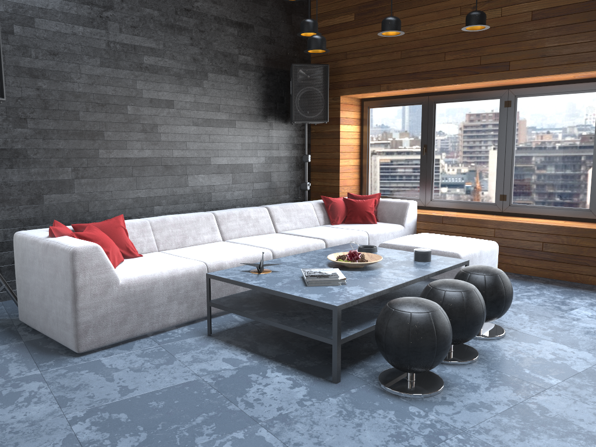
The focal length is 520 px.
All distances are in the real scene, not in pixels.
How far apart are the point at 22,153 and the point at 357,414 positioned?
11.6 ft

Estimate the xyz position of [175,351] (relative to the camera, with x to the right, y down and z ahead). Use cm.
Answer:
(-77, 81, 323)

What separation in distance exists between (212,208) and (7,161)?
2.17m

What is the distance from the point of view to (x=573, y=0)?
15.4 feet

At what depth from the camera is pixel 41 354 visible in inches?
125

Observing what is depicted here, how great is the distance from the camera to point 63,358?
3.12 meters

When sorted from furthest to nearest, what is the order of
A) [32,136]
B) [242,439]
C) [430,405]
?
[32,136] > [430,405] > [242,439]

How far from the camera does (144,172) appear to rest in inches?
204

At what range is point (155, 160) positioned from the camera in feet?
17.3

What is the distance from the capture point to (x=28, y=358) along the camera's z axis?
3125mm

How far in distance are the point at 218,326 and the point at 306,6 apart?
471 centimetres

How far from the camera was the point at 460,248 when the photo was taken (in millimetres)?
4285

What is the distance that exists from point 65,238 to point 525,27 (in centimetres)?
454

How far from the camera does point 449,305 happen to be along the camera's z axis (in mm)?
2957

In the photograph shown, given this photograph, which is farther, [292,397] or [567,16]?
[567,16]

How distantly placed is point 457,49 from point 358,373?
3978mm

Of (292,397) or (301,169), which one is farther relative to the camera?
(301,169)

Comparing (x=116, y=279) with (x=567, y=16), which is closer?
(x=116, y=279)

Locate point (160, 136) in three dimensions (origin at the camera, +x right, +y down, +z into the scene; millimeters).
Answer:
(-1411, -881, 5292)

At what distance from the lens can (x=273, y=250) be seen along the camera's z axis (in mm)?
4309

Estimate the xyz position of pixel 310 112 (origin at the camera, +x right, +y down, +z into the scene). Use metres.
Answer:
(0.15, -1.33, 6.24)

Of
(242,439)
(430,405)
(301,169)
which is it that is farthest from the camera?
(301,169)

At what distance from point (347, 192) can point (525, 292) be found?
2382 millimetres
